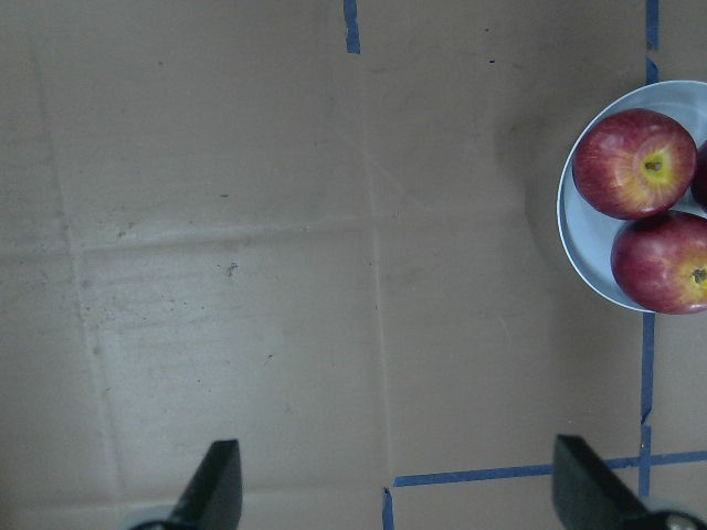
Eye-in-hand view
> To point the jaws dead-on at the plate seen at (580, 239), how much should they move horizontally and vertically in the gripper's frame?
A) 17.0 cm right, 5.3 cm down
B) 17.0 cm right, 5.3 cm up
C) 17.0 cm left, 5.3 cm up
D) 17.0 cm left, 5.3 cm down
B)
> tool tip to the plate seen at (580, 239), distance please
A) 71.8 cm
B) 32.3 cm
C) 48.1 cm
B)
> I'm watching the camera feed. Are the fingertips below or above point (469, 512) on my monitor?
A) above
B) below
A)
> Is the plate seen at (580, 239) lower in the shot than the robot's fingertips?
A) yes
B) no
B)
